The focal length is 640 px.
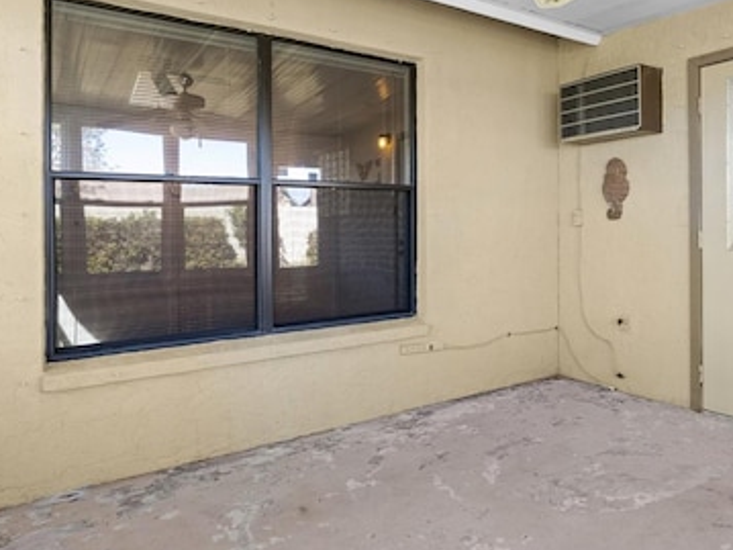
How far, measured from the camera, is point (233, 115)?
146 inches

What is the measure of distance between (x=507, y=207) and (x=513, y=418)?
1.59m

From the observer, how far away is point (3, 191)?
3.09 metres

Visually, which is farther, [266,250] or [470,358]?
[470,358]

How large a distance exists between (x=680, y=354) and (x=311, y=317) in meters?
2.44

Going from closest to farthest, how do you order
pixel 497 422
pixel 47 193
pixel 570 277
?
1. pixel 47 193
2. pixel 497 422
3. pixel 570 277

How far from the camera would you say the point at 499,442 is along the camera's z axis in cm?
352

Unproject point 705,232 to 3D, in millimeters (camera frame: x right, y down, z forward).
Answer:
(2168, -282, 3807)

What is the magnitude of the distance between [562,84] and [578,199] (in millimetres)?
866

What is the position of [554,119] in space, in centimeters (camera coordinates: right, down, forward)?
(148, -122, 491)

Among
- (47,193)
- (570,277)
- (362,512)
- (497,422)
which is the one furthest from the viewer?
(570,277)

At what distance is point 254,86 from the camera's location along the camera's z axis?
12.4 ft

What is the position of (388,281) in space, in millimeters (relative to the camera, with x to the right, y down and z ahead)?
(168, 46, 4296)

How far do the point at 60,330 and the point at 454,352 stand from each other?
7.71 feet

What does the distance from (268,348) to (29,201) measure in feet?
4.28

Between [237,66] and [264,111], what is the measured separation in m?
0.26

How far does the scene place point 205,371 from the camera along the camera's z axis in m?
3.53

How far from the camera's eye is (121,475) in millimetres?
3302

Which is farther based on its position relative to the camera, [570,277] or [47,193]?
[570,277]

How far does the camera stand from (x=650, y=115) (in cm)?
403

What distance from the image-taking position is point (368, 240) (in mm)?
4214

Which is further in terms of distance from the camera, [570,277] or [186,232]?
[570,277]

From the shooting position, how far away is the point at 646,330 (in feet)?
13.9
